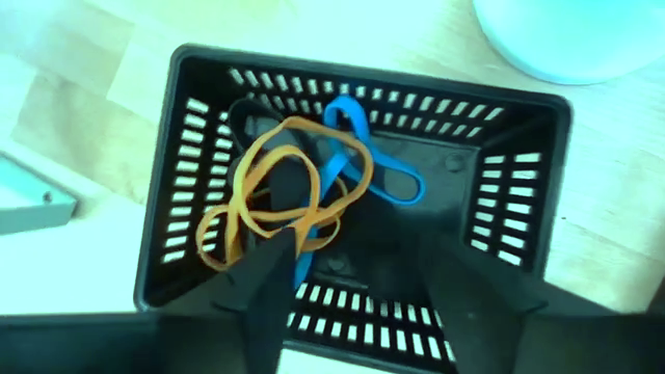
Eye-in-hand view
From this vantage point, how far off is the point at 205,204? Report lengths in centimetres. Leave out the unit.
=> 16.7
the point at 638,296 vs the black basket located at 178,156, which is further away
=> point at 638,296
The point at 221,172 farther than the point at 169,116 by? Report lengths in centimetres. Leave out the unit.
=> 3.7
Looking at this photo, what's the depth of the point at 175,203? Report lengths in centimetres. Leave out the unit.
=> 14.8
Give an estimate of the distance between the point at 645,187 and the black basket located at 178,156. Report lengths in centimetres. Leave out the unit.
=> 22.6
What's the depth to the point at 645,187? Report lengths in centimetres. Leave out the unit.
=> 16.8
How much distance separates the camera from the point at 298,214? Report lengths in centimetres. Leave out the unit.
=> 15.1
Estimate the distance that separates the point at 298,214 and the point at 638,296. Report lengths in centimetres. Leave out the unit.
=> 17.6
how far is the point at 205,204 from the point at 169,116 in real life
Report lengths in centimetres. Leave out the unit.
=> 4.7
